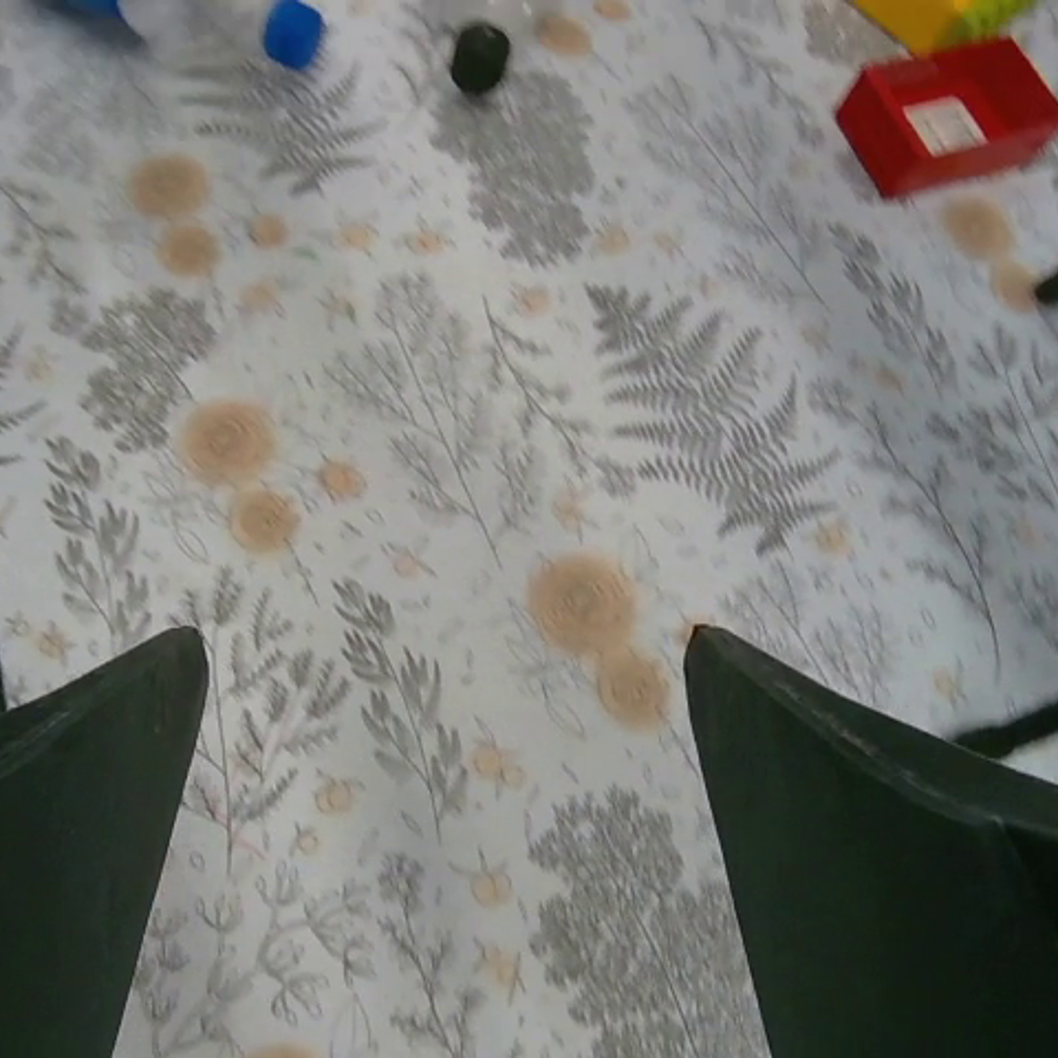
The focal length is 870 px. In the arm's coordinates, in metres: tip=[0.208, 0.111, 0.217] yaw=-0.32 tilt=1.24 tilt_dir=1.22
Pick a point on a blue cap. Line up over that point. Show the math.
Blue cap: pixel (292, 38)
Where the gripper would land: (396, 772)
Offset right in the image ≈ -0.063 m
Offset up in the image ≈ 0.340 m
Image right, in the arm's axes = (cos(yaw), sin(yaw)) = (cos(-0.32), sin(-0.32)) = (0.949, -0.315)
Image up, in the arm's axes = (-sin(yaw), cos(yaw)) = (0.315, 0.949)
Move = offset right × image right + offset up × image up = -0.063 × (0.949, -0.315) + 0.340 × (0.315, 0.949) = (0.047, 0.343) m
New position = tip + move = (0.208, 0.111) + (0.047, 0.343) = (0.255, 0.454) m
Length of the move = √(0.047² + 0.343²) = 0.346 m
Lined up before the move (within 0.02 m)? 0.346 ≥ 0.02, so no
